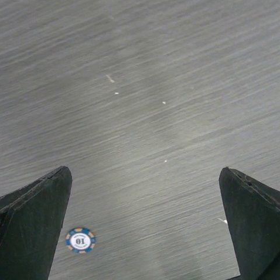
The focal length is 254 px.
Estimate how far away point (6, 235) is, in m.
0.079
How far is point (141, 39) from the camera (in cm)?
27.6
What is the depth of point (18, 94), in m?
0.286
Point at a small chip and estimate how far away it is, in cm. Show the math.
Pixel: (81, 239)
Edges: (65, 240), (95, 240)
Apparent size = 95 - 65 = 30 px
Actual size ~ 4.2 cm
Depth = focal length * actual size / apparent size = 254 * 4.2 / 30 = 35.6 cm
